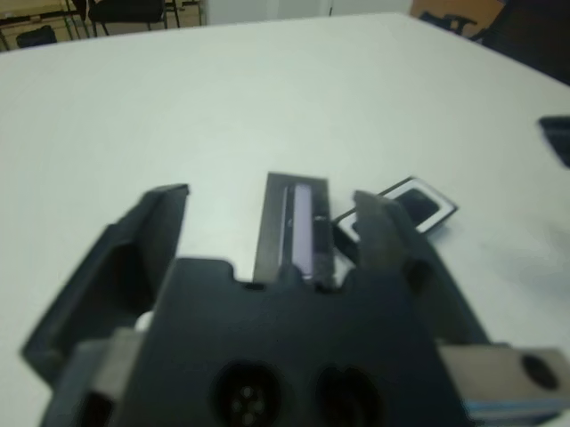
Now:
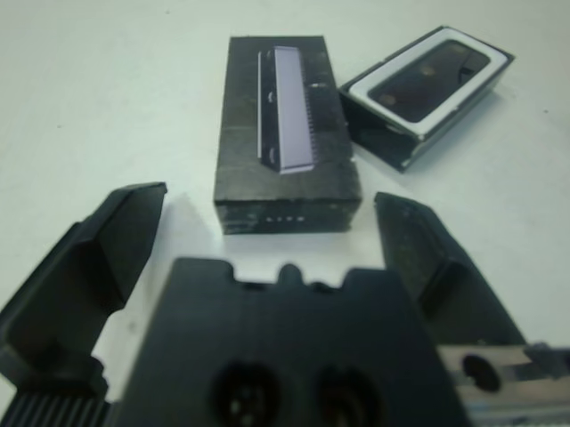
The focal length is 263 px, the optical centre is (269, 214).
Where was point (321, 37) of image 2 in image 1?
[326, 180]
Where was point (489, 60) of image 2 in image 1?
[441, 207]
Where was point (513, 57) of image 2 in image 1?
[457, 207]
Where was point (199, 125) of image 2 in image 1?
[239, 225]
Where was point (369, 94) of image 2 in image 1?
[352, 227]
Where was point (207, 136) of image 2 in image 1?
[243, 234]
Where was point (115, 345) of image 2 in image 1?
hidden
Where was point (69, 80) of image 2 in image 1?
[153, 176]
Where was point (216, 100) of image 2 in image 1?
[252, 207]
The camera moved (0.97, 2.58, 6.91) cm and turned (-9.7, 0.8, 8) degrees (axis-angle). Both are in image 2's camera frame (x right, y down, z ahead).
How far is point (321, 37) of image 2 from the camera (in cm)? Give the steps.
Match in image 1: (326, 180)
Lens distortion: small
Corrected for the turn = (326, 180) rotated by (9.7, -0.8, -8) degrees = (316, 126)
Disparity in y = 126 - 37 = 89 px
Pixels from centre = 126 - 214 = -88 px
Depth = (focal length * move down - pixels from centre * move ahead) / disparity = (263 * 2.58 - (-88) * 6.91) / 89 = (678.54 - (-608.08)) / 89 = 1286.62 / 89 = 14.5 cm
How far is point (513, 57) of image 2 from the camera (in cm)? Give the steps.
Match in image 1: (457, 207)
Lens distortion: too large to triangulate
Estimated depth: about 14.4 cm
